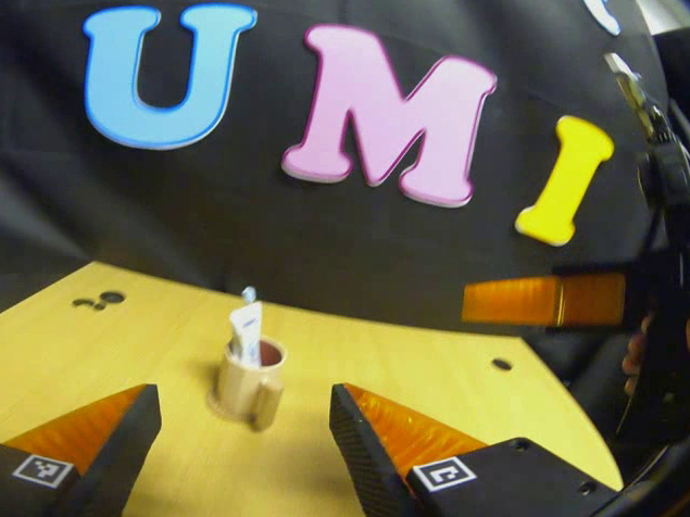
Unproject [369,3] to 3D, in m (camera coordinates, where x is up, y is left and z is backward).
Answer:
(0.497, -0.086, -0.461)

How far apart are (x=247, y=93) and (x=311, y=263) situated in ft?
1.23

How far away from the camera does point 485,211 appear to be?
2.157 feet

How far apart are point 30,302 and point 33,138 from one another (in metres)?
0.39

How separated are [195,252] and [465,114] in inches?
24.05

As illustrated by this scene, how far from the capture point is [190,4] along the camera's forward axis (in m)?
0.41

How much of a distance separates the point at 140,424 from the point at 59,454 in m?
0.04

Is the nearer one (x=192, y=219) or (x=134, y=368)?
(x=134, y=368)

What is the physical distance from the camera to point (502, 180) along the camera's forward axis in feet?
2.07

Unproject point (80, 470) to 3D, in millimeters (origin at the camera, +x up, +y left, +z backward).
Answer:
(-74, 68, -61)

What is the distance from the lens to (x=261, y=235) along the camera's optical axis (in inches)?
25.04

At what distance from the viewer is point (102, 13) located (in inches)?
14.83

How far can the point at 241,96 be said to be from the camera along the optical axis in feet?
1.66

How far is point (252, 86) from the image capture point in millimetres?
502

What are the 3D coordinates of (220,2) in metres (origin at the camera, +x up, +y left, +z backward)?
(0.507, 0.177, -0.422)

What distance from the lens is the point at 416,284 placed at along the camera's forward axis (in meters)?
0.72

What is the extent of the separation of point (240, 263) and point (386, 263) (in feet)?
0.95

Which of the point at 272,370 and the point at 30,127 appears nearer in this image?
the point at 272,370

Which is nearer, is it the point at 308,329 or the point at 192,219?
the point at 192,219

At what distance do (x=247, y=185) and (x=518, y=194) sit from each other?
542mm

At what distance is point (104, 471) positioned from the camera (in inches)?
2.58
